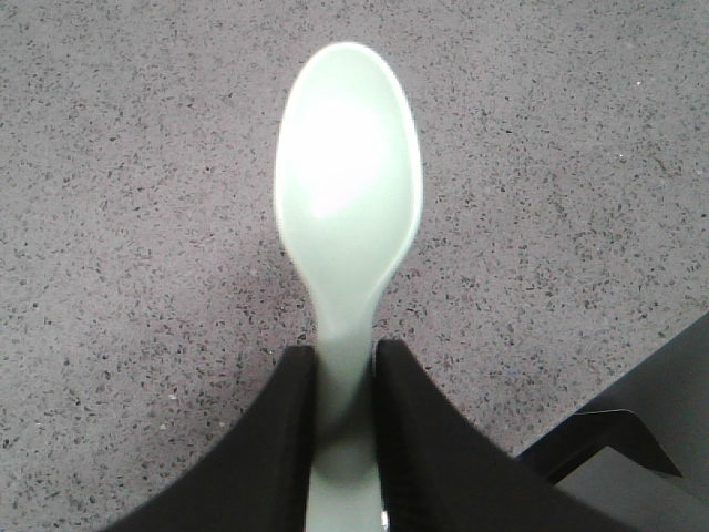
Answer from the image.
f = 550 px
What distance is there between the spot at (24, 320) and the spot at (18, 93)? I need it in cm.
Around 13.2 centimeters
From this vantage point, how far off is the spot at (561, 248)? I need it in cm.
Around 28.9 centimeters
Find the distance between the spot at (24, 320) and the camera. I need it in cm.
Around 26.8 centimeters
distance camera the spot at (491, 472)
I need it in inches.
Around 2.8 inches
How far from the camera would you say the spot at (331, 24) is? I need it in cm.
Around 33.3 centimeters
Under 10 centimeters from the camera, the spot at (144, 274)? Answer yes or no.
No
